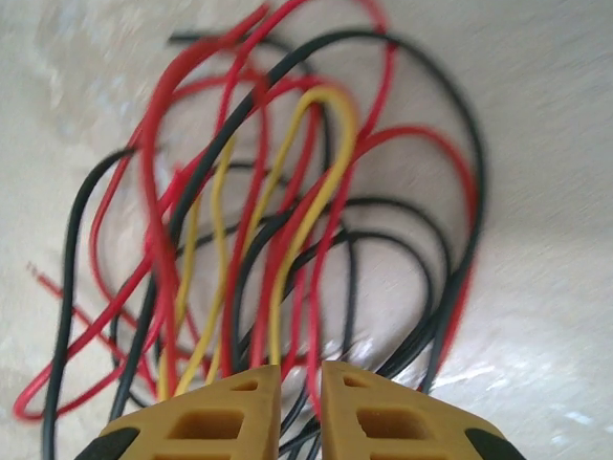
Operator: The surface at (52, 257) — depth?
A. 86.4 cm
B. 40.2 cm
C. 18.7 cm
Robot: C. 18.7 cm
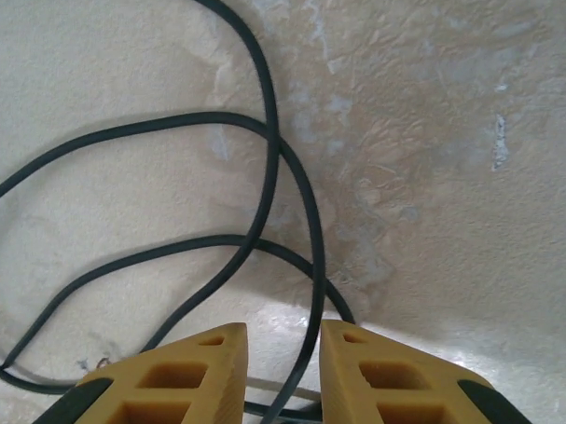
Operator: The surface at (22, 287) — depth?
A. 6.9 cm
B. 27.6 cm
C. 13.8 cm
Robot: C. 13.8 cm
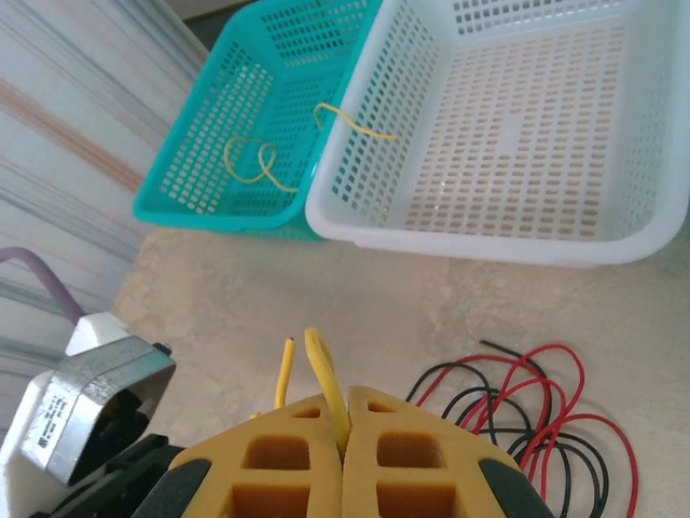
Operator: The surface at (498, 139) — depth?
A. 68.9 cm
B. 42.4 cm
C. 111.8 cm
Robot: B. 42.4 cm
